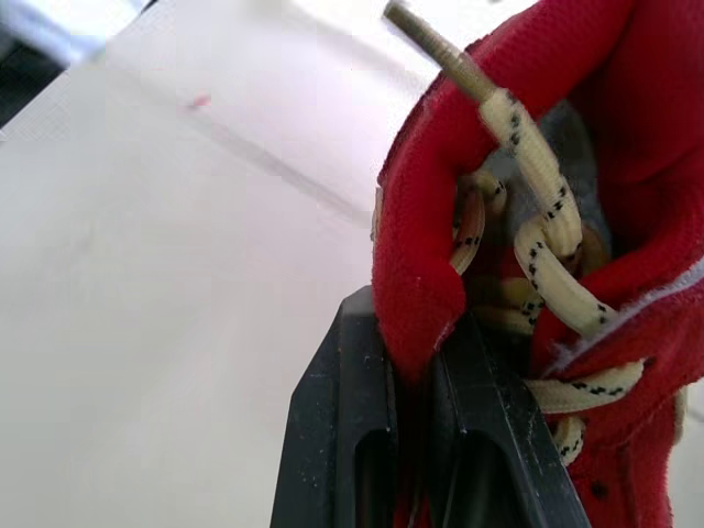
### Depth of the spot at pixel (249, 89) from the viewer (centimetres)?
The depth is 26 centimetres.

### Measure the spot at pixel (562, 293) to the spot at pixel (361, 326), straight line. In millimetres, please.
Approximately 30 millimetres.

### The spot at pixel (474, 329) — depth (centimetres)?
7 centimetres.

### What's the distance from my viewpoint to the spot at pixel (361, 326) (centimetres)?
It's 7 centimetres away.

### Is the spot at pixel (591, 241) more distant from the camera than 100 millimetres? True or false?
False.

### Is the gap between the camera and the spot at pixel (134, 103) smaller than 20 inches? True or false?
True.

